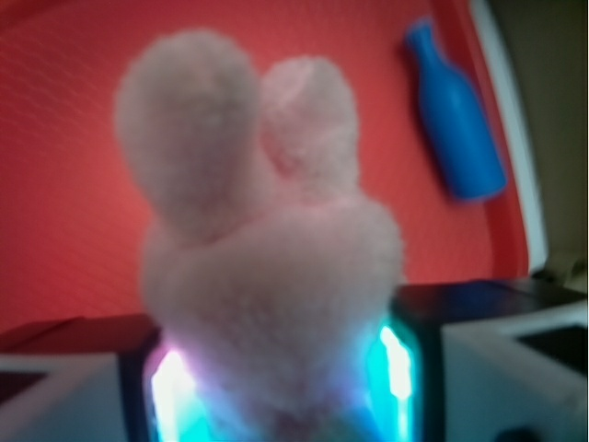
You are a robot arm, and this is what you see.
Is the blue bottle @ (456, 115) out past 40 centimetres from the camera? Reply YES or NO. NO.
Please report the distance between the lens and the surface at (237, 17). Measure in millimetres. 175 millimetres.
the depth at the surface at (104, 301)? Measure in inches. 7 inches.
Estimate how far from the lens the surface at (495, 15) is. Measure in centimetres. 20 centimetres.
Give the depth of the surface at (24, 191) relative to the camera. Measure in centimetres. 16 centimetres.
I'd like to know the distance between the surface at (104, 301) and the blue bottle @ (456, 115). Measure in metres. 0.24 metres.
